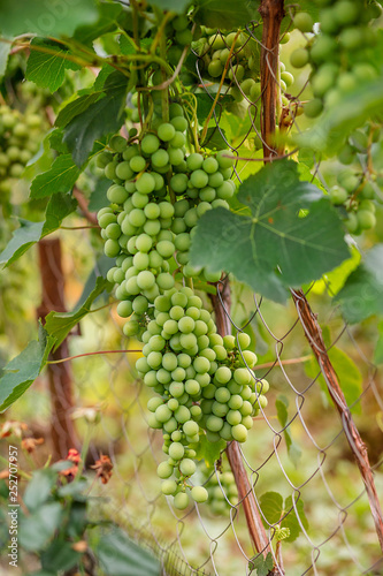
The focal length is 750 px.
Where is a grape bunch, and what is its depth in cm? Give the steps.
Location: (169, 310)
Endpoints: (152, 120), (207, 497)
Apparent size = √((207 − 152)² + (497 − 120)²) = 381 px
True size ≈ 26.0 cm
Distance from the camera = focal length × true size / apparent size = 750 × 26.0 / 381 = 51.2 cm
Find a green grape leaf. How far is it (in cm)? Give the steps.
Location: (272, 234)
Endpoints: (191, 249), (339, 221)
Apparent size = √((339 − 191)² + (249 − 221)²) = 151 px
True size ≈ 9.2 cm
Distance from the camera = focal length × true size / apparent size = 750 × 9.2 / 151 = 45.7 cm
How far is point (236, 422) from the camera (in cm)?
52.0
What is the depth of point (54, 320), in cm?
60.2
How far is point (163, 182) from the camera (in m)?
0.509
